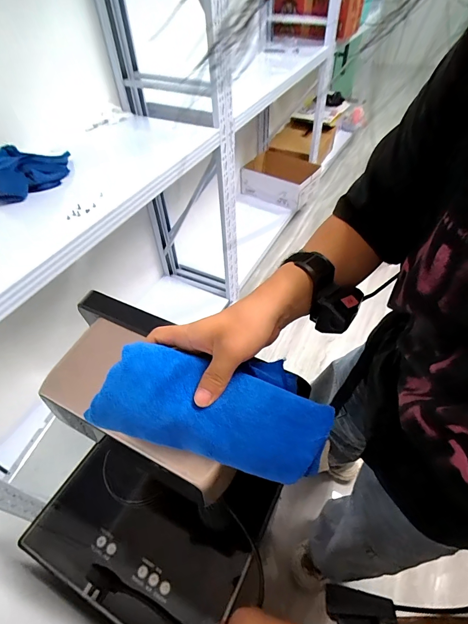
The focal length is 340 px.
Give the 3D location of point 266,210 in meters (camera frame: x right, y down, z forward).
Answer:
(0.203, -0.626, 2.112)

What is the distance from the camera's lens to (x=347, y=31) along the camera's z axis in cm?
184.7

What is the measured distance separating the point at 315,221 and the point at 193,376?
229.2 cm

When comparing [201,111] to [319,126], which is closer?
[201,111]

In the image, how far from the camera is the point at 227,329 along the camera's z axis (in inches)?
11.42

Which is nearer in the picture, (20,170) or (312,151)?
(20,170)

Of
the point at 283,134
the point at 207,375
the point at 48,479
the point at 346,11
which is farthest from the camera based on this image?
the point at 283,134

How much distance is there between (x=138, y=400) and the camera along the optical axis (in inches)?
10.93

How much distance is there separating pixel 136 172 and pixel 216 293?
659mm

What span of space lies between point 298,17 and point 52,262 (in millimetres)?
1992

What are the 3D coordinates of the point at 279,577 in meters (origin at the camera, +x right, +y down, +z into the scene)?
(0.150, 0.866, 1.056)

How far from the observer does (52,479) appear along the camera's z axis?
41.07 inches

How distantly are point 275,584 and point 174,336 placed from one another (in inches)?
45.33

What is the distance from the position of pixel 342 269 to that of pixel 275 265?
1656mm

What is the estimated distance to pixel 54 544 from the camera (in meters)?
0.523

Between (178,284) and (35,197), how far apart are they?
900 mm

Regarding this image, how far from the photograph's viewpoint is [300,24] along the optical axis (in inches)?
76.69

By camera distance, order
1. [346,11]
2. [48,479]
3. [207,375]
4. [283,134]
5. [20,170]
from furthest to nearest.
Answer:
1. [283,134]
2. [346,11]
3. [48,479]
4. [20,170]
5. [207,375]

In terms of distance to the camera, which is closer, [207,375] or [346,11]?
[207,375]

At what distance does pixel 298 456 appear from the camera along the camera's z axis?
27.9 centimetres

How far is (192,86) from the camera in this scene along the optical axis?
1109mm

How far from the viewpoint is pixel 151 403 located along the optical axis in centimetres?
27.9

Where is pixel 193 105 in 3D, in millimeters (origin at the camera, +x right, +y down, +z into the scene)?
(-139, -717, 1202)
